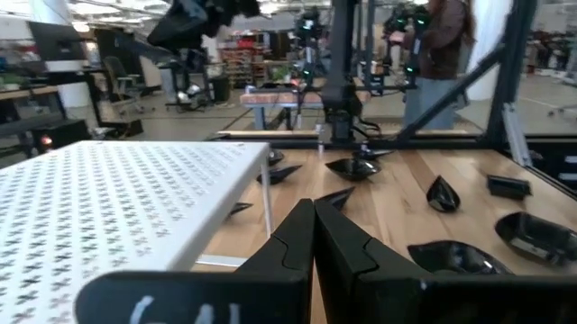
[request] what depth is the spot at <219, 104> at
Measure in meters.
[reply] 6.007 meters
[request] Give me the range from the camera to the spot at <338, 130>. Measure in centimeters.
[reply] 77.5 centimeters
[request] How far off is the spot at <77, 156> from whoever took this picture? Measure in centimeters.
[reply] 30.0 centimeters
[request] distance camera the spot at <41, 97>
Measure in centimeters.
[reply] 355.5 centimeters
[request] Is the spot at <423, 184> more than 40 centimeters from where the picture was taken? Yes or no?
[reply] yes
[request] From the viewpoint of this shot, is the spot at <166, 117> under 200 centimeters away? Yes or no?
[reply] no
